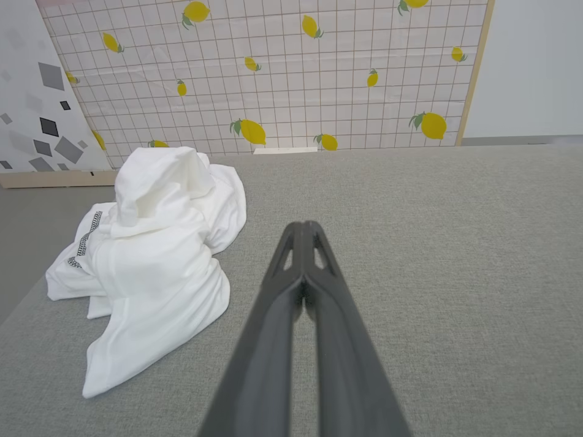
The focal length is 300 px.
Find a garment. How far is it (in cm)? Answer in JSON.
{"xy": [151, 258], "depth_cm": 24.9}
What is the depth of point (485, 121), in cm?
109.3
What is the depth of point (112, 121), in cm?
101.2
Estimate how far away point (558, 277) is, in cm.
25.5
